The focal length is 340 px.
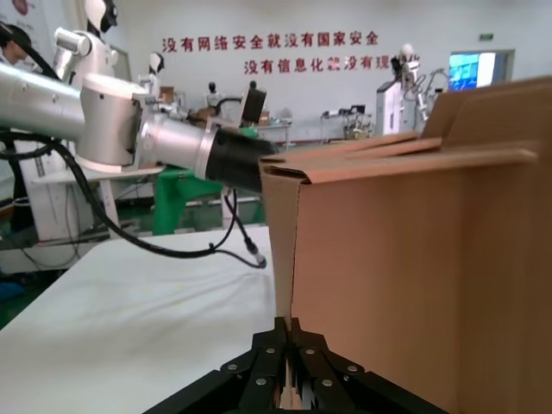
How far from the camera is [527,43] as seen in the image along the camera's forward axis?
520.8 centimetres

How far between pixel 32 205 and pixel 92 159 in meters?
1.93

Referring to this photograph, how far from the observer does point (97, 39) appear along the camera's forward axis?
170.1 centimetres

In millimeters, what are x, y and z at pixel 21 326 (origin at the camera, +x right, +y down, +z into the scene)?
(-378, 173, 492)

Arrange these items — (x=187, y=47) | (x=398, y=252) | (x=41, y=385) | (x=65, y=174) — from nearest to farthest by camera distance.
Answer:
(x=398, y=252) → (x=41, y=385) → (x=65, y=174) → (x=187, y=47)

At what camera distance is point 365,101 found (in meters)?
5.33

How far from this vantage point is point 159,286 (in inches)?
22.32

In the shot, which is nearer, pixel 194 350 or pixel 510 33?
pixel 194 350

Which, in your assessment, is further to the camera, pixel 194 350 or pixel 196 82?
pixel 196 82

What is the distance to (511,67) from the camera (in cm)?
532.2

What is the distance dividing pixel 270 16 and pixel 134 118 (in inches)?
203.29

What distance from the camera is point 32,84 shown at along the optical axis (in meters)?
0.41

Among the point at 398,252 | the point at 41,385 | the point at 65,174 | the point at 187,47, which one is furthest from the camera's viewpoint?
the point at 187,47

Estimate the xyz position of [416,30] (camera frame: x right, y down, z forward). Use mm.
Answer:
(2102, -2709, 5084)

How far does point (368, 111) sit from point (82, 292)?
5.36 meters

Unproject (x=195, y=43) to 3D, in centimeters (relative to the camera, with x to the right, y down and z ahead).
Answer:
(-119.6, -239.7, 486.8)

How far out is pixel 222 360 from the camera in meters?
0.39

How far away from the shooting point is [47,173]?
6.203 ft

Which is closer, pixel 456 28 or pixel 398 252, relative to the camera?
pixel 398 252

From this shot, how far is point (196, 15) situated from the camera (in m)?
4.76

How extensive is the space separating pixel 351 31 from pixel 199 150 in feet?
17.69

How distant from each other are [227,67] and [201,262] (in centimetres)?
491.3

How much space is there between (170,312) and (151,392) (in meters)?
0.15
